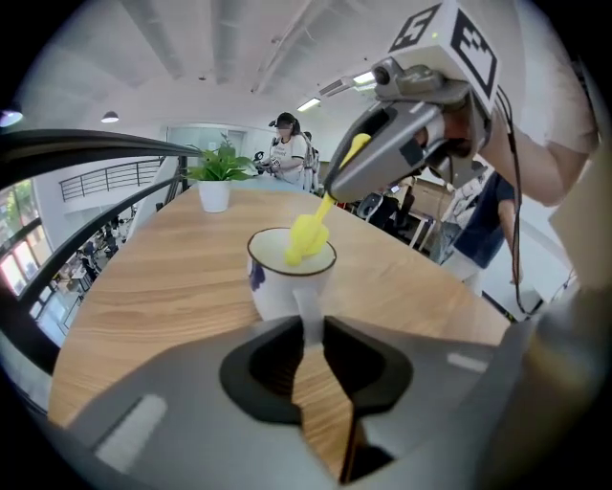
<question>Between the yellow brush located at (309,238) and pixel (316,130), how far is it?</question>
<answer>about 6.19 m</answer>
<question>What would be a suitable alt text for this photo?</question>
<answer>Grippers work with a mug and a yellow tool at a wooden table in a bright indoor space.</answer>
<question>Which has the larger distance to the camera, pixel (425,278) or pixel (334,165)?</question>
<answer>pixel (425,278)</answer>
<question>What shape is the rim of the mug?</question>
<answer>The rim of the mug is round.</answer>
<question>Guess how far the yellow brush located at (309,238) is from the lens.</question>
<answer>about 0.14 m</answer>
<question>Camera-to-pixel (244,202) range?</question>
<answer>about 0.55 m</answer>
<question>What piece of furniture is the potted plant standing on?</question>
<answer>A wooden table</answer>
